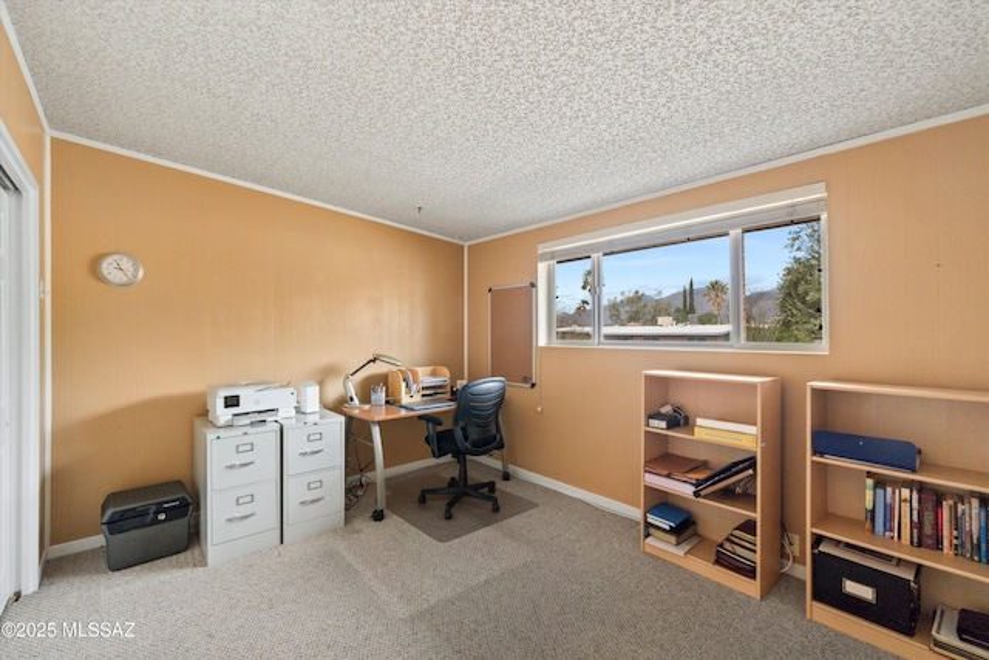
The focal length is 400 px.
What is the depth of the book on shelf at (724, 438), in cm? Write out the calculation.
Opposite edges: (693, 431), (756, 442)
Actual size: about 37.4 cm
Size in the image = sqrt((756 - 693)^2 + (442 - 431)^2) = 64 px
Distance from the camera = focal length * actual size / size in the image = 400 * 37.4 / 64 = 233.8 cm
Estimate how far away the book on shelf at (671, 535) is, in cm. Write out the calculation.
Opposite edges: (646, 535), (696, 532)
Actual size: about 32.8 cm
Size in the image = sqrt((696 - 646)^2 + (535 - 532)^2) = 50 px
Distance from the camera = focal length * actual size / size in the image = 400 * 32.8 / 50 = 262.4 cm
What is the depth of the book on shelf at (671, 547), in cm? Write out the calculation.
Opposite edges: (644, 540), (700, 540)
Actual size: about 36.0 cm
Size in the image = 700 - 644 = 56 px
Distance from the camera = focal length * actual size / size in the image = 400 * 36.0 / 56 = 257.1 cm
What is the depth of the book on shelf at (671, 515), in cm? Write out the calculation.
Opposite edges: (648, 509), (686, 523)
Actual size: about 26.9 cm
Size in the image = sqrt((686 - 648)^2 + (523 - 509)^2) = 40 px
Distance from the camera = focal length * actual size / size in the image = 400 * 26.9 / 40 = 269.0 cm
